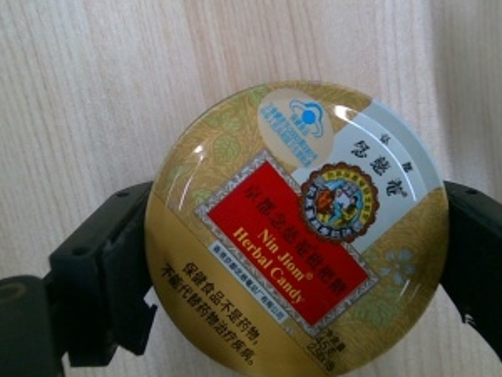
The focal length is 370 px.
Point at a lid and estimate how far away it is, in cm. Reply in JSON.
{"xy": [297, 222], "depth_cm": 8.1}
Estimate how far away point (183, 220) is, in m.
0.070
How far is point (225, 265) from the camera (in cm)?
7.7
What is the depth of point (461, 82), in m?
0.104
